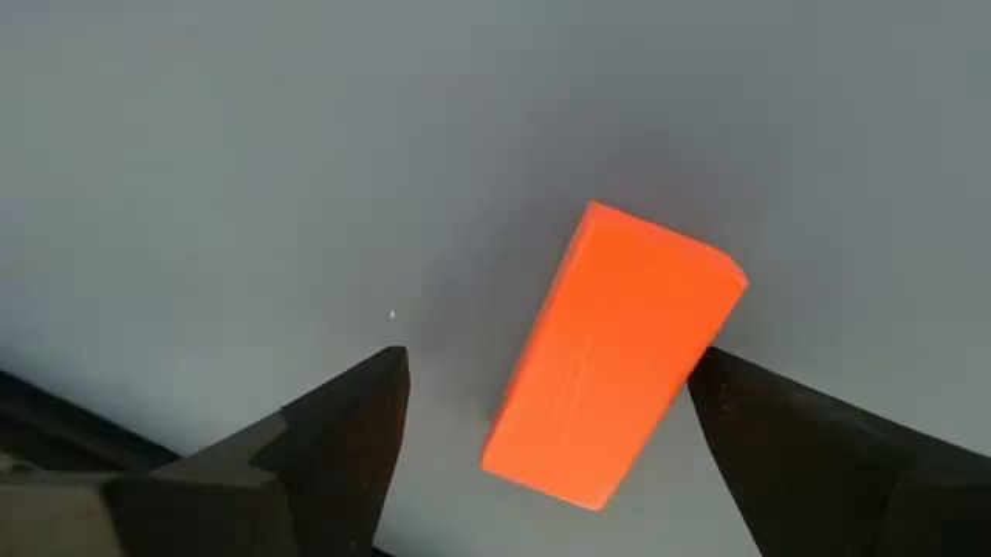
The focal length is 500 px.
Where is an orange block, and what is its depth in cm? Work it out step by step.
Position in the image: (648, 287)
Edge pixels: (533, 330), (675, 392)
Size in the image = sqrt((675 - 533)**2 + (392 - 330)**2) = 155 px
Actual size ~ 3.2 cm
Depth = focal length * actual size / size in the image = 500 * 3.2 / 155 = 10.3 cm
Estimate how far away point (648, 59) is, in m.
0.10
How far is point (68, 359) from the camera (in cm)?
15.7
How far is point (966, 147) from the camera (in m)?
0.10
